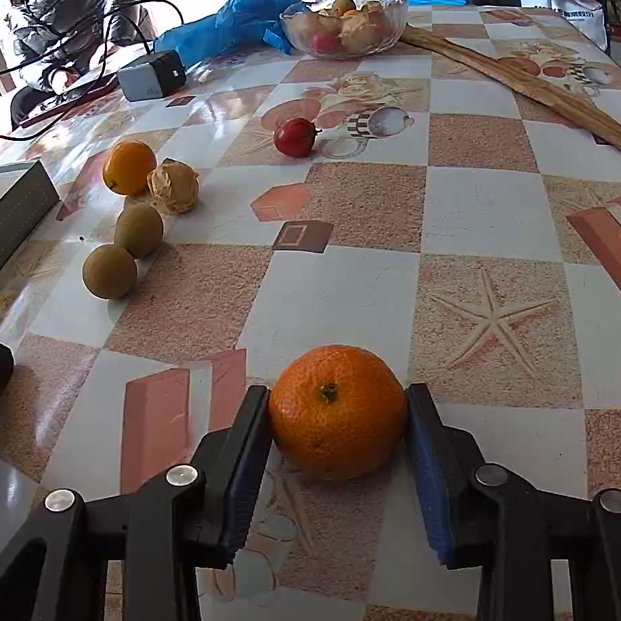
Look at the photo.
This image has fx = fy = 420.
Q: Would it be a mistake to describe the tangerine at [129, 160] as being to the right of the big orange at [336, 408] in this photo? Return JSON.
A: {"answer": "yes"}
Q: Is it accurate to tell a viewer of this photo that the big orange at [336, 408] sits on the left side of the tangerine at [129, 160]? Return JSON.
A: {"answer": "no"}
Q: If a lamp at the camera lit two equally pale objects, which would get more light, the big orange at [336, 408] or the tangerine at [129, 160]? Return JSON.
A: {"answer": "the big orange"}
